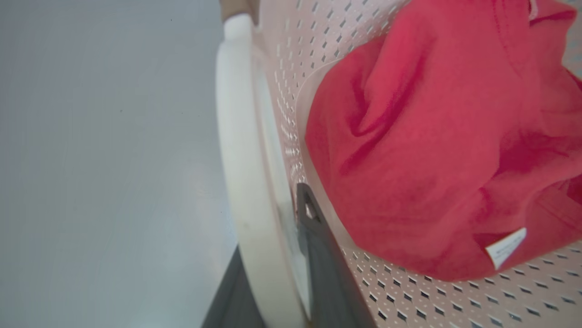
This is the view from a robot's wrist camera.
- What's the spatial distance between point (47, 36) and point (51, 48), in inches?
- About 0.9 inches.
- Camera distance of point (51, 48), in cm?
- About 35.3 centimeters.
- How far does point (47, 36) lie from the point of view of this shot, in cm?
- About 35.2 centimeters.
